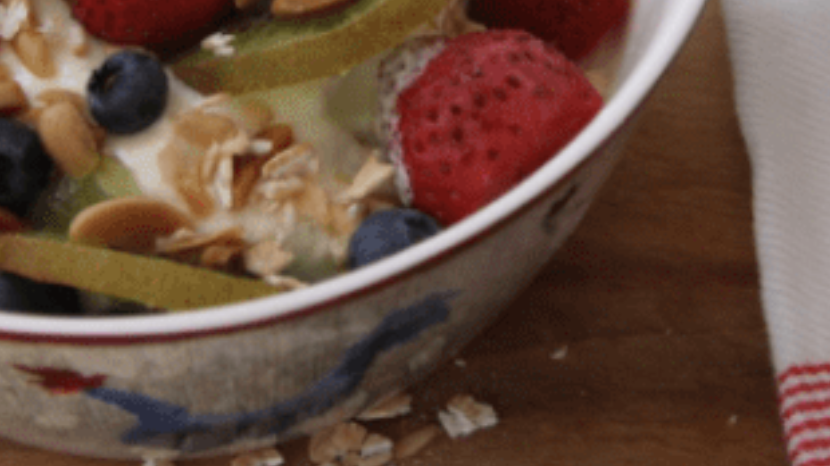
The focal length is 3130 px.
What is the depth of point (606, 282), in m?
0.423
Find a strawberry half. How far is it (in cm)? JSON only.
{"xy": [485, 119], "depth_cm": 38.6}
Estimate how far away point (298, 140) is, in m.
0.403
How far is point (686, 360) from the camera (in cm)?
41.7
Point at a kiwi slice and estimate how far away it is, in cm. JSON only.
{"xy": [405, 4], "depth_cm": 39.7}
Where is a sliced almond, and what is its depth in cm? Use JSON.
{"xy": [127, 223], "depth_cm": 38.7}
